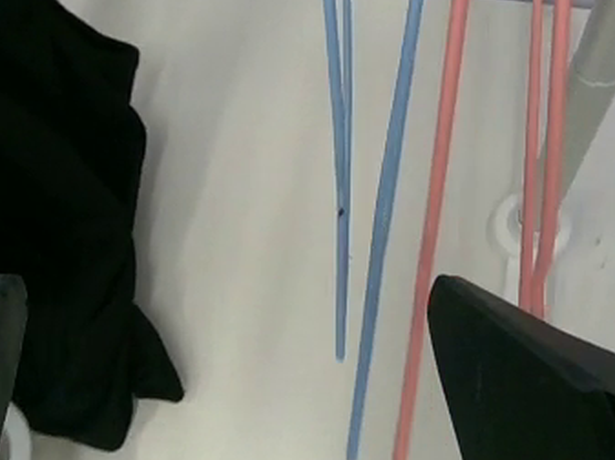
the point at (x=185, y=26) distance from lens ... 26.1 inches
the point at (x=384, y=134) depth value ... 24.1 inches
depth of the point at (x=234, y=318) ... 22.7 inches
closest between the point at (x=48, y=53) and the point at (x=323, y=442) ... The point at (x=48, y=53)
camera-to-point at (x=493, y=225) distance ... 22.0 inches
